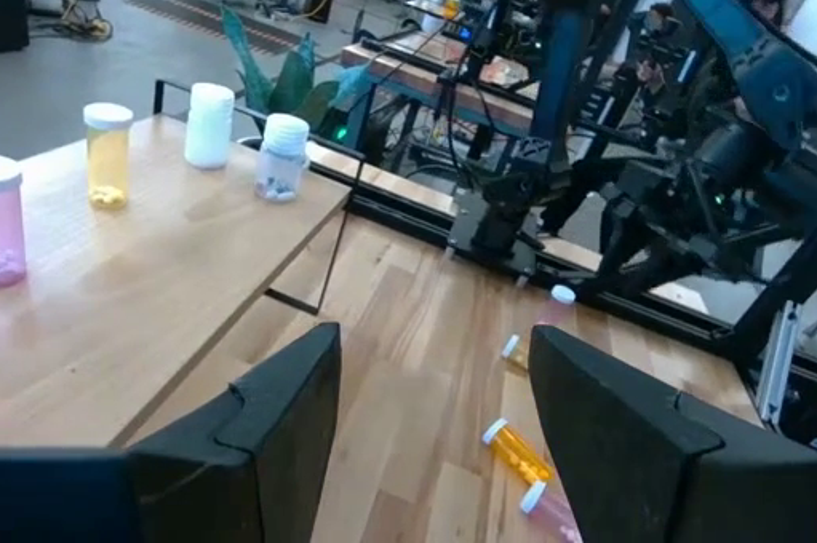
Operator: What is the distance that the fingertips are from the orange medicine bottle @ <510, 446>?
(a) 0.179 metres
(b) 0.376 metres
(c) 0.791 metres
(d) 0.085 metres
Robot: (b)
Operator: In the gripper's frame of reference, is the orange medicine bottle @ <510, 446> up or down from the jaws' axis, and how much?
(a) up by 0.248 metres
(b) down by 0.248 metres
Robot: (b)
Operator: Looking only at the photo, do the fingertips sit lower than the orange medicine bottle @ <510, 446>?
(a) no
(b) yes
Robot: (a)
